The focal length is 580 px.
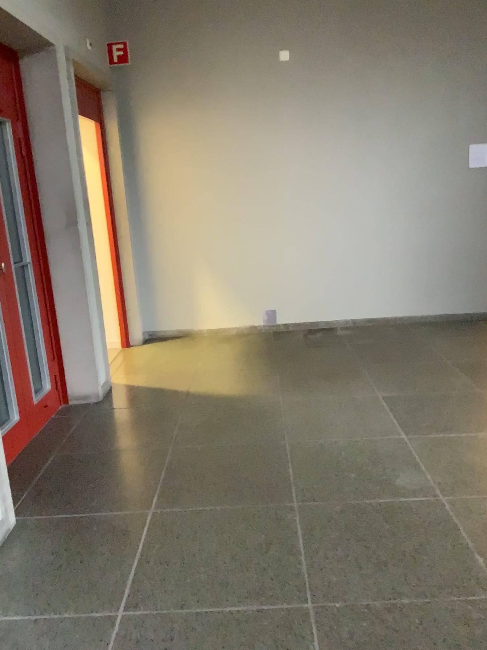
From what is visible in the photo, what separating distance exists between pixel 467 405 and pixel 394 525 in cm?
148

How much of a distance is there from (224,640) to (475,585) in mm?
938

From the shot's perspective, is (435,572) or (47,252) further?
(47,252)

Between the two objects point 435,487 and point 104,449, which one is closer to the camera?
point 435,487

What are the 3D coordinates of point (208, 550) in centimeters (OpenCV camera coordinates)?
(-15, 94, 241)

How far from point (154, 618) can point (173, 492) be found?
0.86 metres

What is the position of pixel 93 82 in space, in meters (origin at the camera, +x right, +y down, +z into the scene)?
(-1.26, -2.04, 4.87)

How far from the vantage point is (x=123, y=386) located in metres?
4.44

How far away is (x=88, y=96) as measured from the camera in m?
4.83

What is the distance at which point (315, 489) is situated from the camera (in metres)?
2.83

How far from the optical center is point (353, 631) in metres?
1.94

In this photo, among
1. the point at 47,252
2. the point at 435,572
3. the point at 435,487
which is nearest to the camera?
the point at 435,572

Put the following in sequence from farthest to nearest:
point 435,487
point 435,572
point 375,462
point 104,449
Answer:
1. point 104,449
2. point 375,462
3. point 435,487
4. point 435,572

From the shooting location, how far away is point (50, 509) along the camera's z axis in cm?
279

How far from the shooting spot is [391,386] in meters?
4.15

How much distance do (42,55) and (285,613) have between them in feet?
11.4

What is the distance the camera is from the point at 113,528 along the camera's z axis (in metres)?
2.61

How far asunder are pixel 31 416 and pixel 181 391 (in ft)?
3.55

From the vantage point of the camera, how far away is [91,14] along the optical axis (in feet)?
15.3

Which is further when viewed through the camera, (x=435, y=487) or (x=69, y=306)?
(x=69, y=306)

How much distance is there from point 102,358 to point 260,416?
133 cm

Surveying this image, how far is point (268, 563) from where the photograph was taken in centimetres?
230

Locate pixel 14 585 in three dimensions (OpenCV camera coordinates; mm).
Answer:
(-891, 1015, 2264)
